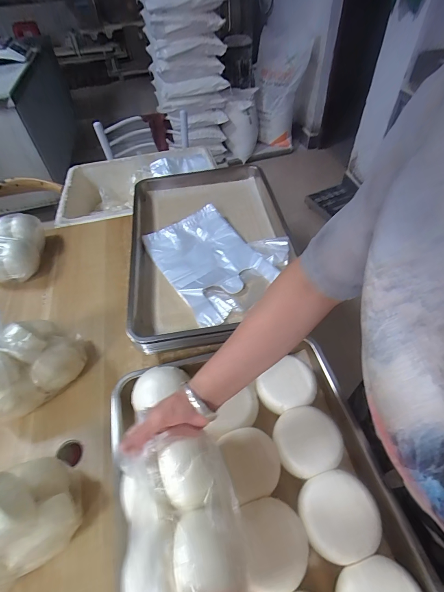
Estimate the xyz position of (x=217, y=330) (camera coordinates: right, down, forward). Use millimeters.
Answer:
(-8, 67, 589)

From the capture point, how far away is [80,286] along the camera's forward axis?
80.8cm

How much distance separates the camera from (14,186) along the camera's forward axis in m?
1.273

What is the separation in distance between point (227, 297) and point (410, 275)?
0.478 metres

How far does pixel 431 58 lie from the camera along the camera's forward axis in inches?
54.81

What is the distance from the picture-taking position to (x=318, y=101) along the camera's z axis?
7.820 feet

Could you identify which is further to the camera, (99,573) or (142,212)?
(142,212)

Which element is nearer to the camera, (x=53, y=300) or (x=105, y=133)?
(x=53, y=300)

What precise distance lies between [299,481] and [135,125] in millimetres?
1325

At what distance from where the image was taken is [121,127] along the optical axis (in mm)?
1221

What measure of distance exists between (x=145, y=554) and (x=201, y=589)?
0.205 ft

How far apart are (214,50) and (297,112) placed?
2.933 feet

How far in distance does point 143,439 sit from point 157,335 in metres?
0.247

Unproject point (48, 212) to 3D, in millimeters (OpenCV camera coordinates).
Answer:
(-1223, -592, 2143)

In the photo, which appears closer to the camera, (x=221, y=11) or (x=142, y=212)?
(x=142, y=212)

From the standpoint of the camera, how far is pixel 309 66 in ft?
7.346

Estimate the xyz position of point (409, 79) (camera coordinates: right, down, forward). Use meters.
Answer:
(0.931, -1.072, 1.507)

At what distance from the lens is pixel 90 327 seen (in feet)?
2.353

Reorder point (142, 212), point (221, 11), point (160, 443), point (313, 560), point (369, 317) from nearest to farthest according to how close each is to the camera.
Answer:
point (369, 317)
point (160, 443)
point (313, 560)
point (142, 212)
point (221, 11)

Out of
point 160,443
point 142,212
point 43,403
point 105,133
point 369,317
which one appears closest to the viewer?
point 369,317

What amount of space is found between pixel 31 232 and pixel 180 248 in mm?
422

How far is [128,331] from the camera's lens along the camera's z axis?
1.917ft

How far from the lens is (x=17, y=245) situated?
0.779m
